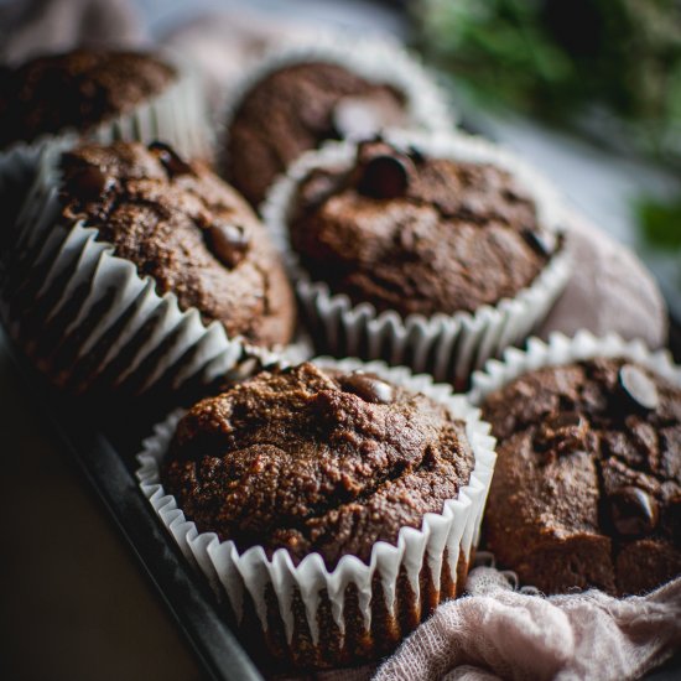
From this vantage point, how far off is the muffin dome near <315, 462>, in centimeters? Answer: Roughly 21.1 centimeters.
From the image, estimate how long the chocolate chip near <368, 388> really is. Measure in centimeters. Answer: Roughly 1.2 centimeters.
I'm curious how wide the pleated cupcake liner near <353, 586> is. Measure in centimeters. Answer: Roughly 5.7 centimeters.
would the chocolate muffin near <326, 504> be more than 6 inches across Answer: No.
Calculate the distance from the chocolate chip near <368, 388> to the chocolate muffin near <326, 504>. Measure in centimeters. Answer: Roughly 2.6 centimeters.
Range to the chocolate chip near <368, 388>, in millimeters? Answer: Roughly 220 millimeters.
